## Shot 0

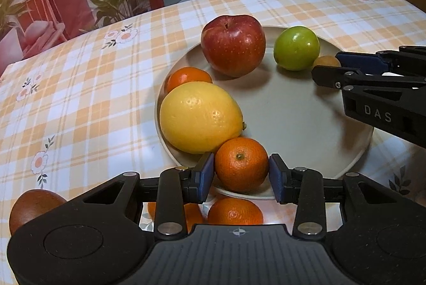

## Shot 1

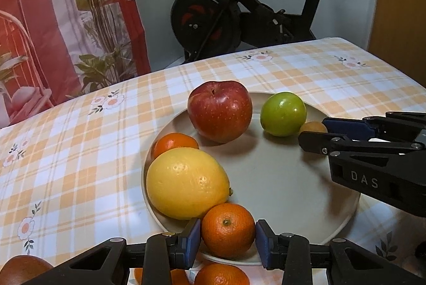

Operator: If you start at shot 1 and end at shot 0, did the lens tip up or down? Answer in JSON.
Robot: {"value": "down"}
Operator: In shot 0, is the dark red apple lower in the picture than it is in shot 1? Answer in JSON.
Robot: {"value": "no"}
